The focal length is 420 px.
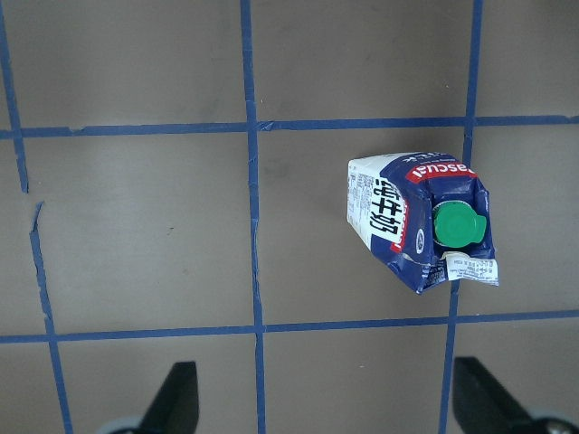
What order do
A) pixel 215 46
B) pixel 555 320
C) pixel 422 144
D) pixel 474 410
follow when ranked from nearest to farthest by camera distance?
pixel 474 410
pixel 215 46
pixel 422 144
pixel 555 320

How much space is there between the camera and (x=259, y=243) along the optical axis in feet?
1.578

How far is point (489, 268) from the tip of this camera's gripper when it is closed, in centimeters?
17.6

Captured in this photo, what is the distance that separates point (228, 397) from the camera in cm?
52.9

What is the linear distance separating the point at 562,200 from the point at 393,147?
0.693ft

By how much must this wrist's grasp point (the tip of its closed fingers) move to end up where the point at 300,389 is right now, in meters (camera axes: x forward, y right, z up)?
(0.371, 0.000, -0.160)

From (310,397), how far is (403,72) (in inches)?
15.87

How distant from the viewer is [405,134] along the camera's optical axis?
18.06 inches

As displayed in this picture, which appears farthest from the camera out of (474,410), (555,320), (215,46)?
(555,320)

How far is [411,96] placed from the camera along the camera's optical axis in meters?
0.449

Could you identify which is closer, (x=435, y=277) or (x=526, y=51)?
(x=435, y=277)

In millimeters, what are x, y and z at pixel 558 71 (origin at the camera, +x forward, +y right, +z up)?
(450, 288, 157)

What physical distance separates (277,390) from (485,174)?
361 millimetres

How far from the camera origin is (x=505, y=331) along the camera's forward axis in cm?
52.6

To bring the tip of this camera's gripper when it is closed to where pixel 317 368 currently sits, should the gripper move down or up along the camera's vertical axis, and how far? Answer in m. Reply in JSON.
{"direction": "down", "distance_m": 0.131}

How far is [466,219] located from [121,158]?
1.142 feet

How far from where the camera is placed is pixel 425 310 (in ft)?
1.682

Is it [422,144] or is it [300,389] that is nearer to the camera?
[422,144]

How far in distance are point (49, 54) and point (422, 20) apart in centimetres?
37.9

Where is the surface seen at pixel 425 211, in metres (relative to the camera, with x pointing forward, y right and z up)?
(0.288, 0.092, 0.004)

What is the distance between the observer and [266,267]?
1.603 feet

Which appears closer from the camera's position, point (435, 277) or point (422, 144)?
point (435, 277)

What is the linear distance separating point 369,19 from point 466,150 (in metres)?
0.176

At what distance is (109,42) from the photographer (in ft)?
1.380

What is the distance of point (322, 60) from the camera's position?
43.5 cm

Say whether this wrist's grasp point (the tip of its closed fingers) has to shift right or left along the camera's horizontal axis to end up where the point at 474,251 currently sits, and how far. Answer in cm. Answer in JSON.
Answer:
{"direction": "right", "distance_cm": 11.5}

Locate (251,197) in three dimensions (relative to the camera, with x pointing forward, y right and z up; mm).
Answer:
(467, -44, 22)
